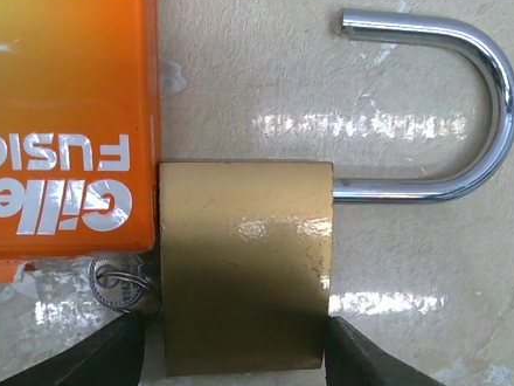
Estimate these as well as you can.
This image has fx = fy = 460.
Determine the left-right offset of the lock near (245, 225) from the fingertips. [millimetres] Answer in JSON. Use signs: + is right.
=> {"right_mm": 5}
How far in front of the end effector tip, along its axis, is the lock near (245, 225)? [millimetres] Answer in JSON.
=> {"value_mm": 11}
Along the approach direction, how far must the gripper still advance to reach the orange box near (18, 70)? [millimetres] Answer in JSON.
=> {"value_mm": 24}
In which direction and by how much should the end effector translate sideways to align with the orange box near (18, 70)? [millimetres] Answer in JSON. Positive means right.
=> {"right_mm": -49}
